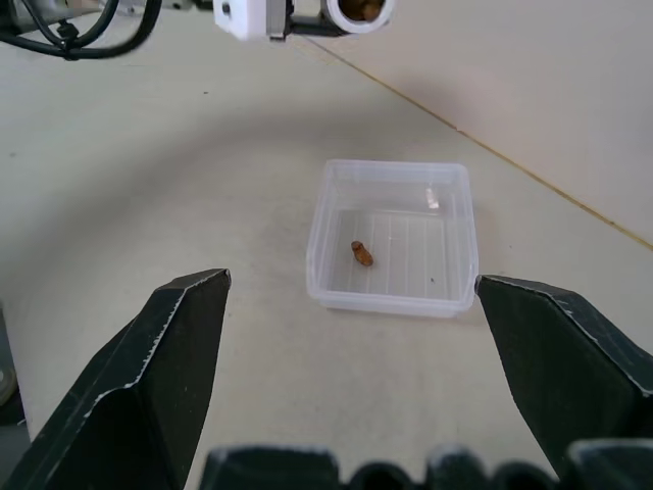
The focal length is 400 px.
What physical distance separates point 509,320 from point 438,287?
0.189m

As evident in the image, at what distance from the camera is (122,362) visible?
6.1 centimetres

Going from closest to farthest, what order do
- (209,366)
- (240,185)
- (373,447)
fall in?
(209,366)
(373,447)
(240,185)

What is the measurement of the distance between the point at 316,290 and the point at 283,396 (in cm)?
6.9

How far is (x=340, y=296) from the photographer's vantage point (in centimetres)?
26.1

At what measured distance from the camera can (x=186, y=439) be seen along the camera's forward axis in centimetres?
7.1

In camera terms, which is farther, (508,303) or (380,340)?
(380,340)

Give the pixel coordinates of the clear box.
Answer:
(393, 240)

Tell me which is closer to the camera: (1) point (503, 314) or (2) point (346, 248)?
(1) point (503, 314)

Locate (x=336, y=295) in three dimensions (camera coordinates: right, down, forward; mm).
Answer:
(10, 32, 261)

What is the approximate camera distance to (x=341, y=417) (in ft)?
0.749

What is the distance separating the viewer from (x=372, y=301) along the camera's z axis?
0.257 meters

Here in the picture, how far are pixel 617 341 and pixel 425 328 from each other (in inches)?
7.74

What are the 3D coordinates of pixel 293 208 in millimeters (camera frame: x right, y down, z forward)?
(-21, -29, 322)

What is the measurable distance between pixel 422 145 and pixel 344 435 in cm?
24.8

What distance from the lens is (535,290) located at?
78mm

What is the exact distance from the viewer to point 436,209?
0.311 meters

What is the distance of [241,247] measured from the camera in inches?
11.91
